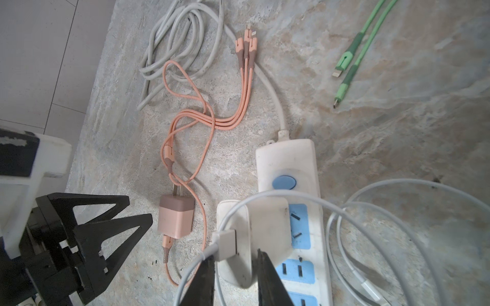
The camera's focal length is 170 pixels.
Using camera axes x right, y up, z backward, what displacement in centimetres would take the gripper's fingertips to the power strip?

(4.6, 5.4, -5.8)

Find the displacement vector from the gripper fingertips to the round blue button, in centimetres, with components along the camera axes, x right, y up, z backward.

(4.4, 3.6, -5.6)

